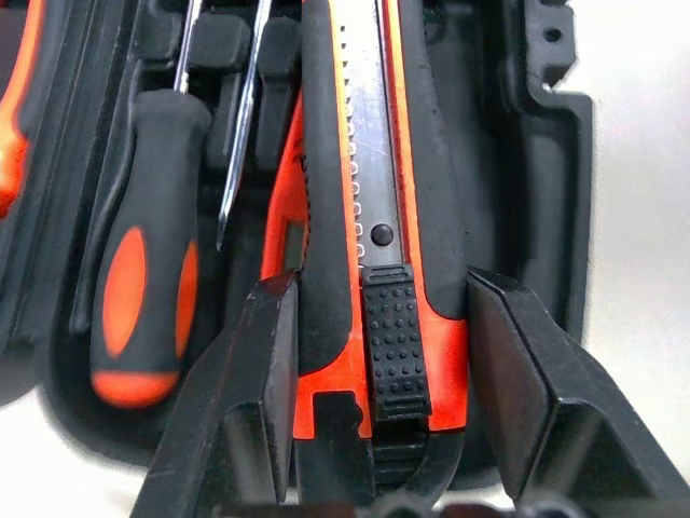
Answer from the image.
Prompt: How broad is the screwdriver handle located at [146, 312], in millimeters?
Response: 23 mm

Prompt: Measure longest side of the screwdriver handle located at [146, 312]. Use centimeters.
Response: 8.6 cm

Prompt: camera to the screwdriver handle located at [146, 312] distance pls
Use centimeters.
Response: 10.6 cm

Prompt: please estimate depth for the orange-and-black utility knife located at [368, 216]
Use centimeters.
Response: 10.0 cm

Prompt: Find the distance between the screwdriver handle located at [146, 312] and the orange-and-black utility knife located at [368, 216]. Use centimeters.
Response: 6.0 cm

